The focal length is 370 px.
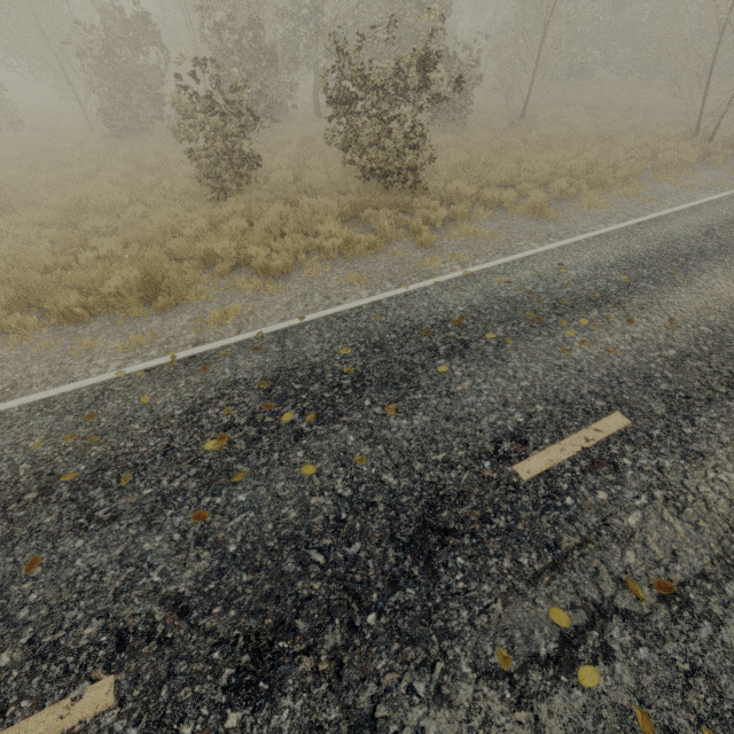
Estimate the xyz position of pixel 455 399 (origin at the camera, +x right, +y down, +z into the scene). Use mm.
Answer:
(1028, 378, 4246)

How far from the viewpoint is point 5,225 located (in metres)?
8.73

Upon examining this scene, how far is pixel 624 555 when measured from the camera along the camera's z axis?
9.71 feet

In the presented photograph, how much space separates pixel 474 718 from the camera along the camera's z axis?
7.51 ft

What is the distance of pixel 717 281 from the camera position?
19.7ft

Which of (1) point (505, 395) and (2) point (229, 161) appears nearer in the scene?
(1) point (505, 395)

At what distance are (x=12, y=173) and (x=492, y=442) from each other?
16.9 meters

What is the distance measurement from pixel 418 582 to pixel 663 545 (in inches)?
80.8

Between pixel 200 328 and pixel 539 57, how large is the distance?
16771mm

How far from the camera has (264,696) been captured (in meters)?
2.38

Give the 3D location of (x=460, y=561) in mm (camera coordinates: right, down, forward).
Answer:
(752, 1564, 2953)

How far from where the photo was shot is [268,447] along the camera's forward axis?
3.83 meters

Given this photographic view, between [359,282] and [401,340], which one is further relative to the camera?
[359,282]

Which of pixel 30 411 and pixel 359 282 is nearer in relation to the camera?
pixel 30 411

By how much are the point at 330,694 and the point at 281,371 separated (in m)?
3.28

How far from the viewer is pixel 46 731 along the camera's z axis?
2.29 m

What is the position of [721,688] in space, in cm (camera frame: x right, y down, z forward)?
(230, 208, 237)

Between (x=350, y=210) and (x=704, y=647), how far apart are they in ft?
31.9

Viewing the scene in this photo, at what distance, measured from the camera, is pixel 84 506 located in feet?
11.2

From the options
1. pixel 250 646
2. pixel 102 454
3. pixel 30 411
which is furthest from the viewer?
pixel 30 411

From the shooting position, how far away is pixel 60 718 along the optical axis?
233 centimetres

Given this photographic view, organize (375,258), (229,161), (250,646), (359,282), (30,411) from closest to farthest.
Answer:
(250,646) → (30,411) → (359,282) → (375,258) → (229,161)

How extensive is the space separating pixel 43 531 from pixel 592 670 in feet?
14.7
